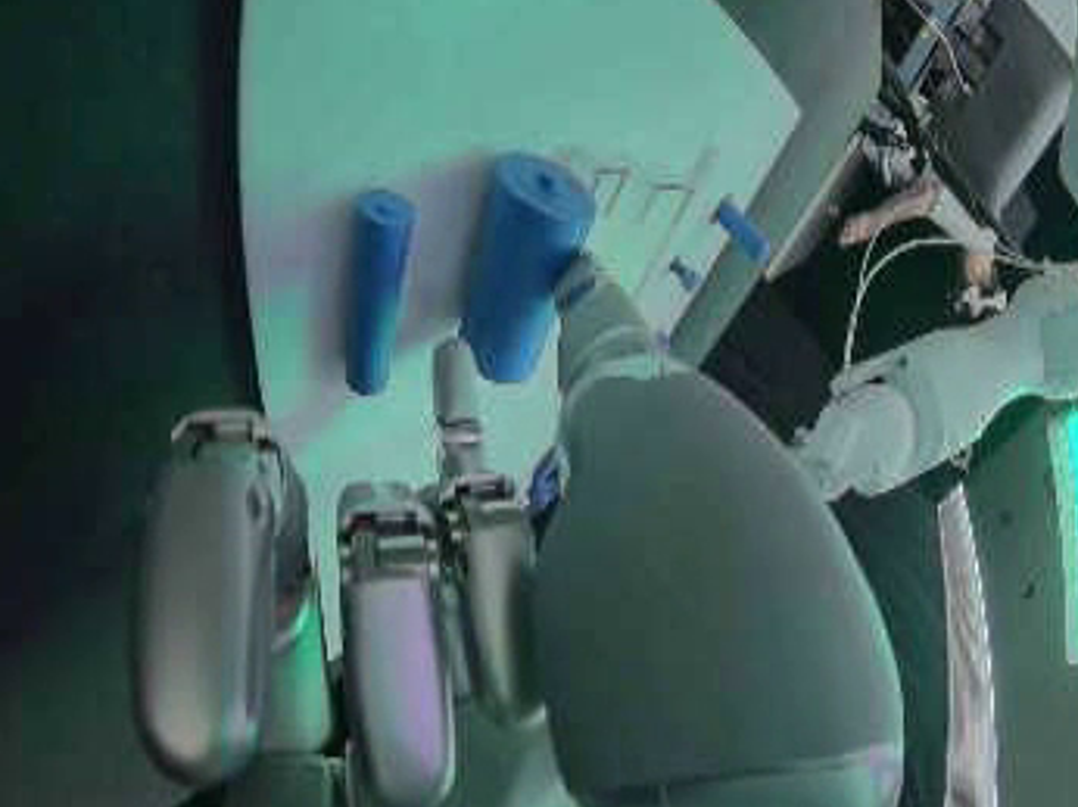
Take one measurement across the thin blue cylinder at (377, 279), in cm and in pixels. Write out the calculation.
True size ≈ 5.0 cm
Edges: (363, 394), (388, 190)
Size in pixels = √((388 - 363)² + (394 - 190)²) = 206 px
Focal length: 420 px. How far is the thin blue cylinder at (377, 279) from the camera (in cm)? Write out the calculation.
Depth = focal length × true size / size in pixels = 420 × 5.0 / 206 = 10.2 cm
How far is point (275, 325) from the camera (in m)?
0.096
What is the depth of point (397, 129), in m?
0.088
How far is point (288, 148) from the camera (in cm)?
7.1
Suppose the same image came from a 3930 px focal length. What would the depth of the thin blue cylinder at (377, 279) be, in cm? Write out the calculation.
Depth = focal length × true size / size in pixels = 3930 × 5.0 / 206 = 95.4 cm
